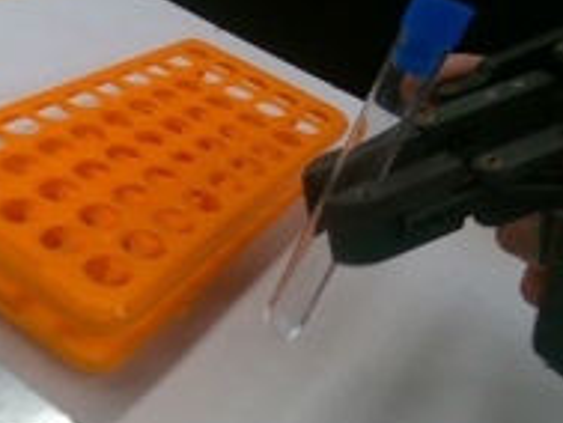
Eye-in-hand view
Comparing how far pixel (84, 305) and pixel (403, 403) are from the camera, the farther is pixel (403, 403).
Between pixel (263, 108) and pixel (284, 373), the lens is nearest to pixel (284, 373).
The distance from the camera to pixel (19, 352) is 25 cm.
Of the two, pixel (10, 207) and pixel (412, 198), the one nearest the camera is pixel (412, 198).
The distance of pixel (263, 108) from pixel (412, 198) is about 22 cm.
